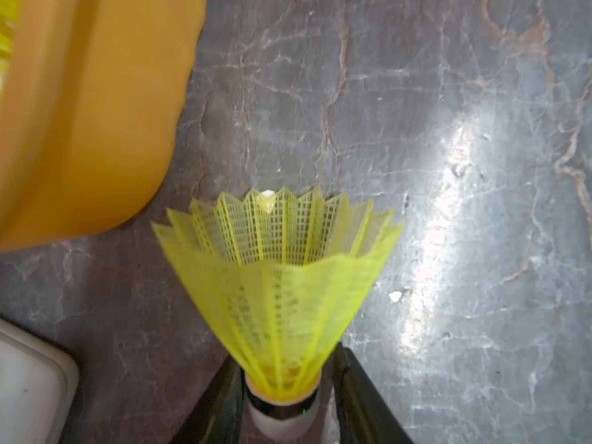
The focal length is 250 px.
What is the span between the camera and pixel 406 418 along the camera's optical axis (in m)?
0.103

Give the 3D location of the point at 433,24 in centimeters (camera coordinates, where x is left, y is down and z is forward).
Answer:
(-5.3, -7.2, 9.8)

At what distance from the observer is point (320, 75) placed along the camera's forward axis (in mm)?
101

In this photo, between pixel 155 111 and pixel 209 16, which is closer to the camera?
pixel 155 111

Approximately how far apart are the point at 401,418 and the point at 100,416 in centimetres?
13.1

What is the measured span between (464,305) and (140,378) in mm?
139

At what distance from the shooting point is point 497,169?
99 millimetres

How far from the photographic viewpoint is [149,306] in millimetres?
107

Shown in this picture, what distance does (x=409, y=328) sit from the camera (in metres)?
0.102

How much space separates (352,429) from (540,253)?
0.093 m

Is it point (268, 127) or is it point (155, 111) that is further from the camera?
point (268, 127)

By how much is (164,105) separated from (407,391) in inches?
5.35

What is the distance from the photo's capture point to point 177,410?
10.8cm

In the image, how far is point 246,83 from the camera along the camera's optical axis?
103 mm

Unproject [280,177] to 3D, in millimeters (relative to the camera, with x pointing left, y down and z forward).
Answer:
(7, -17, 103)

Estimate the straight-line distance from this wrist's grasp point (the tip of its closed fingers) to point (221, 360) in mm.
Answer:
32

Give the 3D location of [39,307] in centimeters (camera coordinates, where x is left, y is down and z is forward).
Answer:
(11.7, 3.6, 11.0)

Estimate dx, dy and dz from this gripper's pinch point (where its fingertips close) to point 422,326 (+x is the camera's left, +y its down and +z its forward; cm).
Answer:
(-5.3, -1.1, 0.6)

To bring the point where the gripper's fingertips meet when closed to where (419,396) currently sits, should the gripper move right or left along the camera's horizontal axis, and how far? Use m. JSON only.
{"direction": "right", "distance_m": 0.052}

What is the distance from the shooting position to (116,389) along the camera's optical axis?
0.358ft

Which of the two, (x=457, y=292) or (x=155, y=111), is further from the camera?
(x=457, y=292)

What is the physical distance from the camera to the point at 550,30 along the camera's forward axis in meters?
0.096

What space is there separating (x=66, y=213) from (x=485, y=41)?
15.0cm

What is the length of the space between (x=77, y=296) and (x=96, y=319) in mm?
13

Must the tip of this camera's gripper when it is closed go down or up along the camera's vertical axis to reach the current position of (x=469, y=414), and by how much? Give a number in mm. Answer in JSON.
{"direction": "down", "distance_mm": 22}
